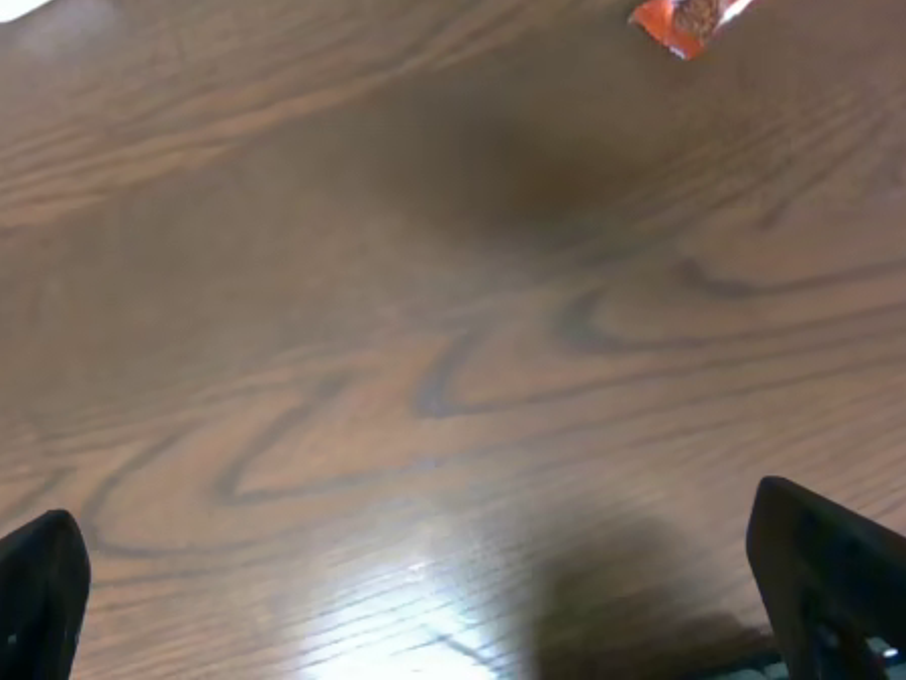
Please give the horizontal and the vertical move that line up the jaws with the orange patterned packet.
Right 17.2 cm / up 7.1 cm

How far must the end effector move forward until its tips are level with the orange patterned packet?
36.5 cm

